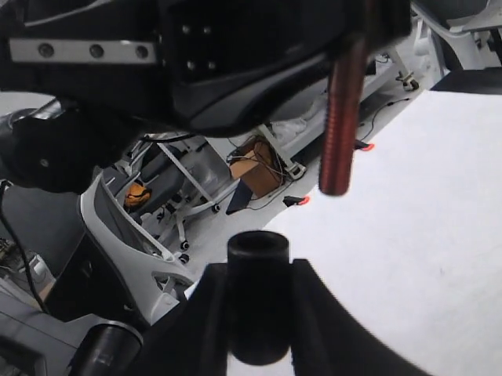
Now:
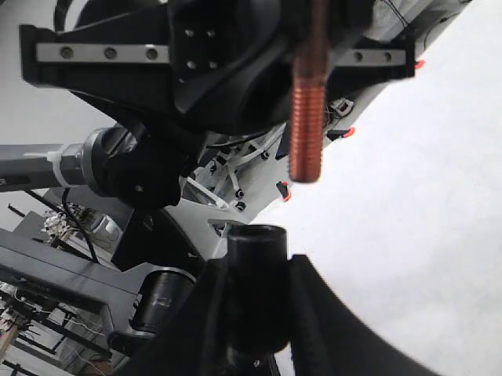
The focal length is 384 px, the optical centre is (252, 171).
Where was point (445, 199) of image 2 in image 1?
[386, 276]
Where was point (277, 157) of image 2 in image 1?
[227, 212]
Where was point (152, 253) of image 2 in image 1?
[86, 302]
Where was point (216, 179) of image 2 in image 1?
[162, 228]
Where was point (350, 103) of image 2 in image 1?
[302, 168]
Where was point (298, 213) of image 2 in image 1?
hidden
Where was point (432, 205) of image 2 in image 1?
[374, 280]
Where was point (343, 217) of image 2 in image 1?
hidden
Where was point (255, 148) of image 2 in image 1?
[206, 200]
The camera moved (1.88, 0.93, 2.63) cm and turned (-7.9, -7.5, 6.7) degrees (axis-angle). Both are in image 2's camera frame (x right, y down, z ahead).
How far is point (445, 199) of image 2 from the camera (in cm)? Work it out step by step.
Match in image 1: (386, 276)
Lens distortion: small
Corrected for the turn = (386, 276) rotated by (7.9, 7.5, -6.7) degrees = (450, 206)
Parallax in y = 206 - 199 = 7 px, too small to triangulate
Depth ≈ 41.7 cm
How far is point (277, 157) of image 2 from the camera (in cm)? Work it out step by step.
Match in image 1: (227, 212)
Lens distortion: small
Corrected for the turn = (227, 212) rotated by (7.9, 7.5, -6.7) degrees = (279, 159)
Parallax in x = 279 - 277 = 2 px, too small to triangulate
Depth ≈ 264.7 cm
